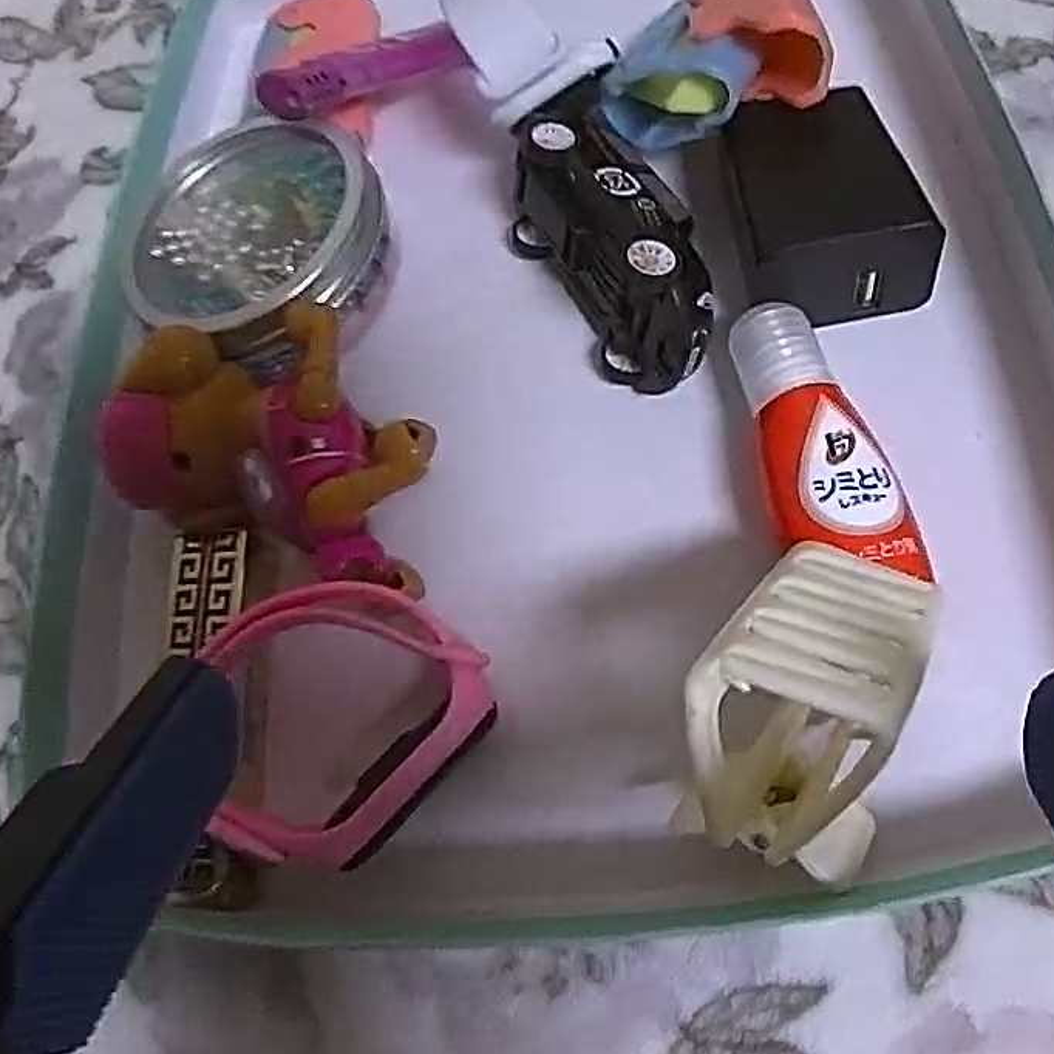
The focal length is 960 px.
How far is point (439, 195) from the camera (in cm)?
25.4
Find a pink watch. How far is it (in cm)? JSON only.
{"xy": [404, 773], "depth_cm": 16.0}
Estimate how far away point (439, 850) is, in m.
0.172
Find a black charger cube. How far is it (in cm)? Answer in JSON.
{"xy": [841, 237], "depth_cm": 19.5}
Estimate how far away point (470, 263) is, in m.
0.241
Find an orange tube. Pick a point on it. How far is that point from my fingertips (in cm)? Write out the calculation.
Where the fingertips would meet: at (632, 651), depth ≈ 12.9 cm
Orange tube: at (833, 487), depth ≈ 17.7 cm
Ahead = object depth - fingertip depth = 17.7 - 12.9 = 4.8 cm
Right of the fingertips ≈ 3.8 cm
Down from the fingertips ≈ -1.8 cm
Total distance = √(ahead² + right² + down²) = √(4.8² + 3.8² + (-1.8)²) = 6.4 cm
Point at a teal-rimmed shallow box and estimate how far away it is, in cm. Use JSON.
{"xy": [584, 529], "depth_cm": 20.2}
